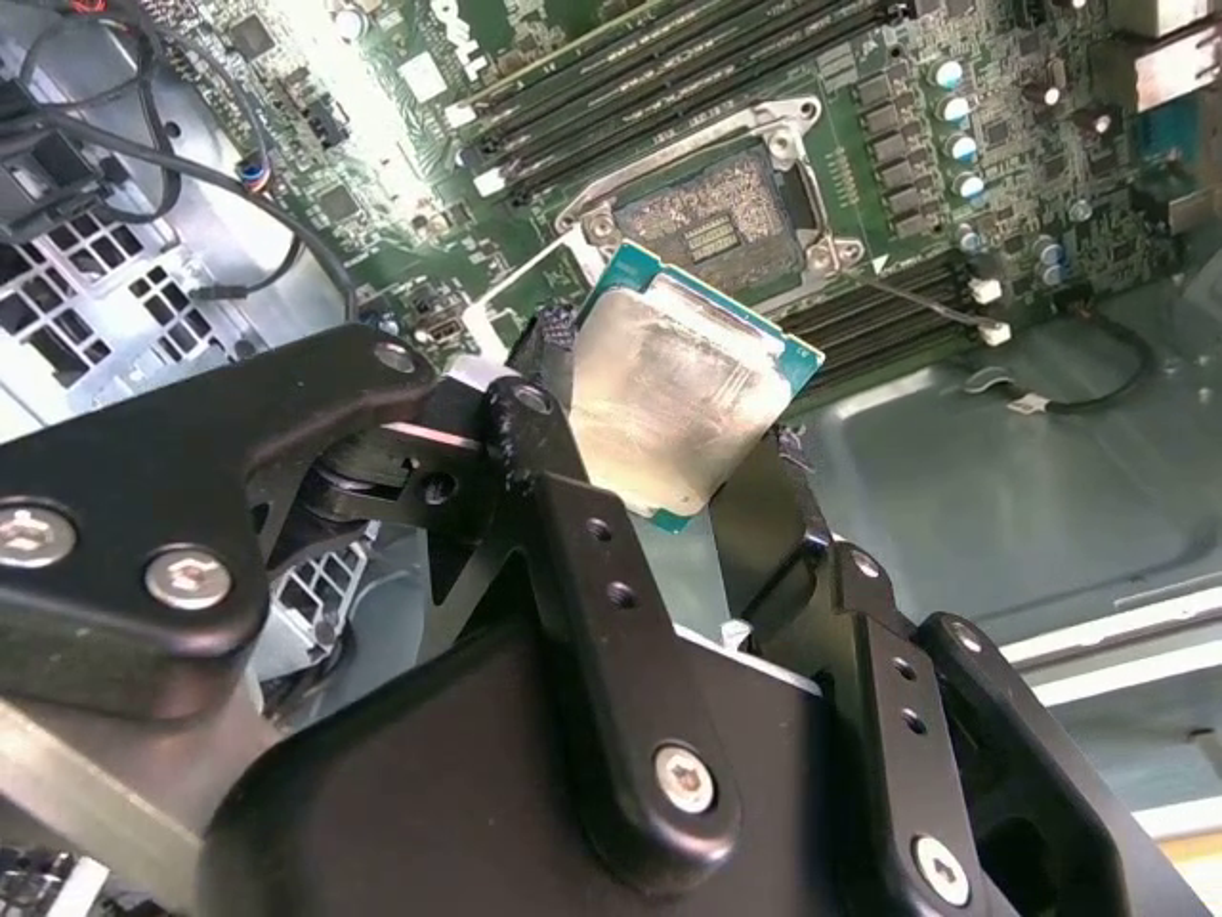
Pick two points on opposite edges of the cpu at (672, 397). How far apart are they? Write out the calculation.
Real size ~ 4.2 cm
Opposite edges: (573, 336), (752, 446)
Size in pixels = sqrt((752 - 573)**2 + (446 - 336)**2) = 210 px
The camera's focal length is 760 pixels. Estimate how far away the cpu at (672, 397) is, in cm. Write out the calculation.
Depth = focal length * real size / size in pixels = 760 * 4.2 / 210 = 15.2 cm
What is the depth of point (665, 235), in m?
0.285
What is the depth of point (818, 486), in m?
0.297
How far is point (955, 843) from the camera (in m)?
0.071
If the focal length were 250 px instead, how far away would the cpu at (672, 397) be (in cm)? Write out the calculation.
Depth = focal length * real size / size in pixels = 250 * 4.2 / 210 = 5.0 cm
